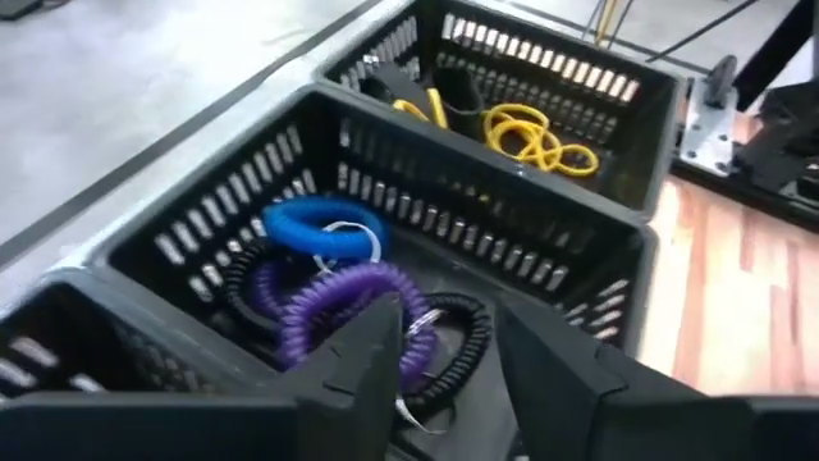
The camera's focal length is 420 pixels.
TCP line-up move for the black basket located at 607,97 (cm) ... 10 right, 5 up
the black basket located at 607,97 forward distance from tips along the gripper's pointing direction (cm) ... 16
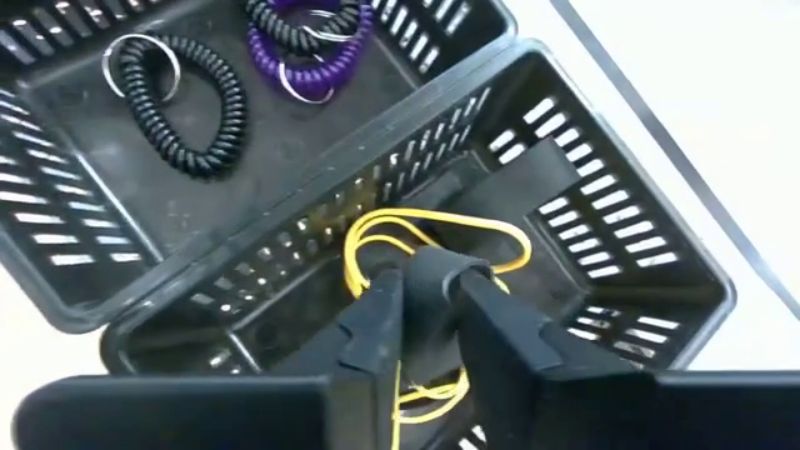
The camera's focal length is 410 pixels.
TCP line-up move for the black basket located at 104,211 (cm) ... 11 left, 1 up
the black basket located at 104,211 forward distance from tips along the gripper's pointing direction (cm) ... 4
